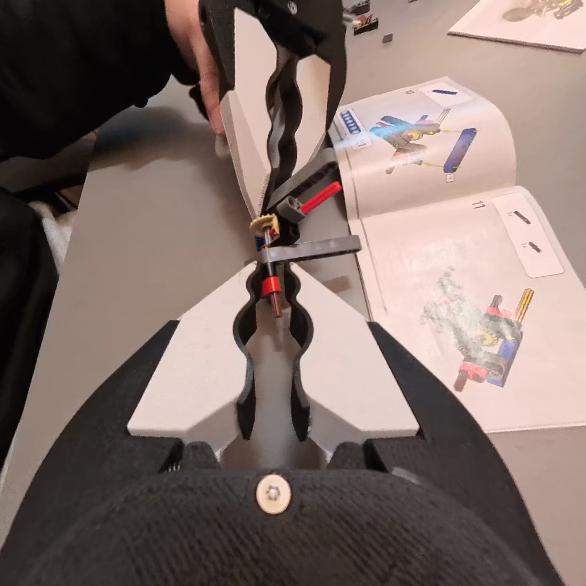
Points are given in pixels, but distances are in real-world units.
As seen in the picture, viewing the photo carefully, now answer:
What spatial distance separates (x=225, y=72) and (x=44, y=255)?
29.2 cm

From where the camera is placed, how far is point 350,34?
0.313 m

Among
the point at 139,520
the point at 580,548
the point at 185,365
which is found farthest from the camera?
the point at 580,548

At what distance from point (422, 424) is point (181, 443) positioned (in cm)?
5.3

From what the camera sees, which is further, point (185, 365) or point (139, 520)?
point (185, 365)

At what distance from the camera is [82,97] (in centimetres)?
24.9

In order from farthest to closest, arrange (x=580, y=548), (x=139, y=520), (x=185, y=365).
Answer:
(x=580, y=548) > (x=185, y=365) > (x=139, y=520)

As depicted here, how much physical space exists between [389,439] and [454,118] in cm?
21.7

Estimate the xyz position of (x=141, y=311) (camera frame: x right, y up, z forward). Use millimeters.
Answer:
(-114, -14, 209)

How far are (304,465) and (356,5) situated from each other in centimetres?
43.9

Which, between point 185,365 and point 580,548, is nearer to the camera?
point 185,365

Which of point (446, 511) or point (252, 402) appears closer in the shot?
point (446, 511)

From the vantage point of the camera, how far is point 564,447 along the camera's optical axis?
134 millimetres

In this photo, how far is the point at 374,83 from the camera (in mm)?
270

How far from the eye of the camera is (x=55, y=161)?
0.361m

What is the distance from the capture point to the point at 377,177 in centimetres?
19.7

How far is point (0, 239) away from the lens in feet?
0.853

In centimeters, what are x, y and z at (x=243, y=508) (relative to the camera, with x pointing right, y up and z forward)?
(-0.8, -3.5, 4.8)

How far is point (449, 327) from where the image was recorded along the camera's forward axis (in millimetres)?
163

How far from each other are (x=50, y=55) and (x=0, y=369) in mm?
265

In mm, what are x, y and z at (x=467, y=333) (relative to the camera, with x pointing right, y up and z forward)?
(90, -21, 160)

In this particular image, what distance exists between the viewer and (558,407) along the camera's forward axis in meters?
0.140
